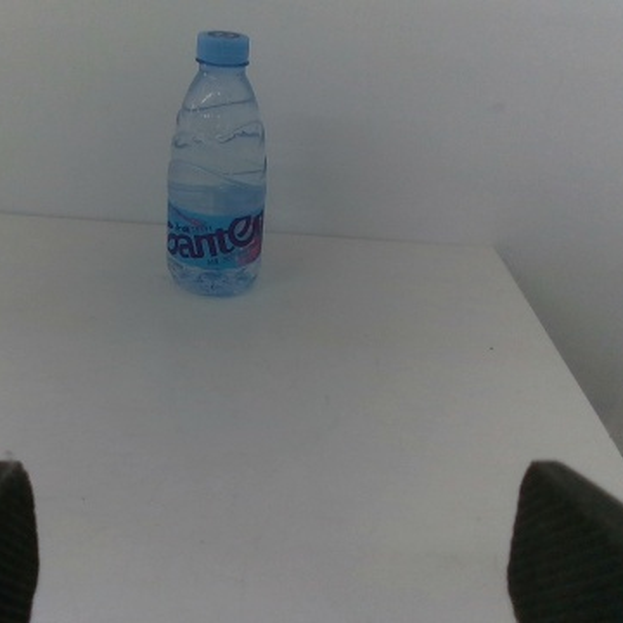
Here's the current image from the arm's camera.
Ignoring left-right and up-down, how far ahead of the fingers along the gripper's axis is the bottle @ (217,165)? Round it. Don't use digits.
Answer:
forty centimetres
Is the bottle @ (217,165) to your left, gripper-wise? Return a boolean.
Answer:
true
